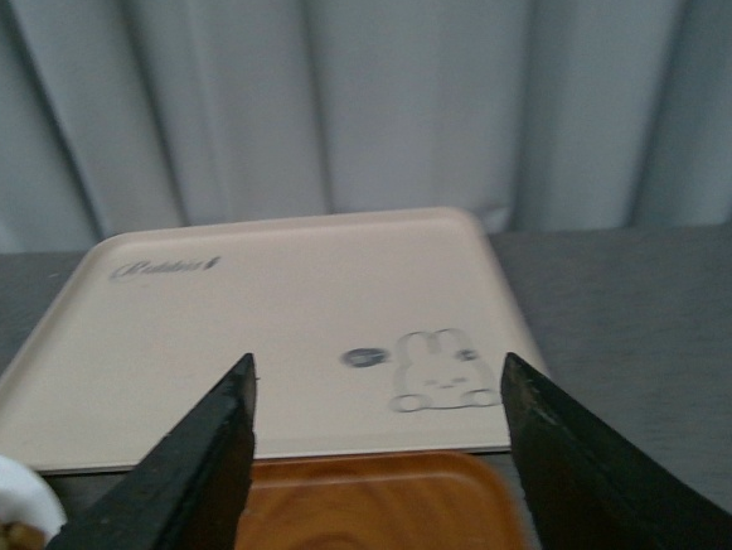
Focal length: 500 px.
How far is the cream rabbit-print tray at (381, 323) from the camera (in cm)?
38.9
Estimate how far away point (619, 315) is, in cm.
38.2
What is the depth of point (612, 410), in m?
0.314
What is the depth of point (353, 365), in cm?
36.4
